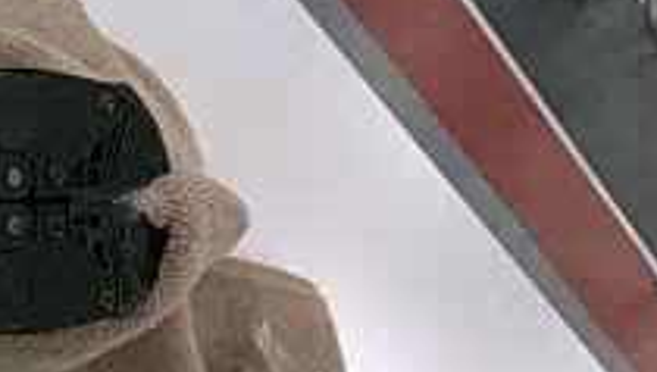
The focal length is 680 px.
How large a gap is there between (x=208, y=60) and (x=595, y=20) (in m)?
4.56

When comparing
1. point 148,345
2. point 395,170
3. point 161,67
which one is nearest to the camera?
point 148,345

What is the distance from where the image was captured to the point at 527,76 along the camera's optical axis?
3.10 m

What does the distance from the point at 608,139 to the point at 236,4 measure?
3552 mm

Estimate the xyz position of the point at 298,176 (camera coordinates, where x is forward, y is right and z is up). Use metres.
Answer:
(0.439, -0.018, 0.006)

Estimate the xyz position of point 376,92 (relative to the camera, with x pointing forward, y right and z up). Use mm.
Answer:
(2106, 155, 290)

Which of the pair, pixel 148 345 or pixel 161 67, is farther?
pixel 161 67

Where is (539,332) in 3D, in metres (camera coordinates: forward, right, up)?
(0.574, 0.185, -0.129)

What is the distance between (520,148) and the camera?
271.4 cm

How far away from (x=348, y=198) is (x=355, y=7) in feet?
6.05

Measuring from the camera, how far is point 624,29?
4.93 metres

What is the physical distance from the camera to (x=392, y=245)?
1.569 feet

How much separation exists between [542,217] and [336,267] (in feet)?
7.62

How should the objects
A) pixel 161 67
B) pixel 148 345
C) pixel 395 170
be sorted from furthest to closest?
pixel 395 170 > pixel 161 67 > pixel 148 345

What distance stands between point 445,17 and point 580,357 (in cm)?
226.6

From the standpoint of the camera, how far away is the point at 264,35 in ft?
1.55

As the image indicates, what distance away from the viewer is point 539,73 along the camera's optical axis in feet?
10.72

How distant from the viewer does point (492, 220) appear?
2291 mm

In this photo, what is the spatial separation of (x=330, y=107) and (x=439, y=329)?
6.99 inches

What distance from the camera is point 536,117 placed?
9.724 feet

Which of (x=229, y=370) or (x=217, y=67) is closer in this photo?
(x=229, y=370)

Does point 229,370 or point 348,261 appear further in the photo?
point 348,261

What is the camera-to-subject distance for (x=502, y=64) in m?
2.94
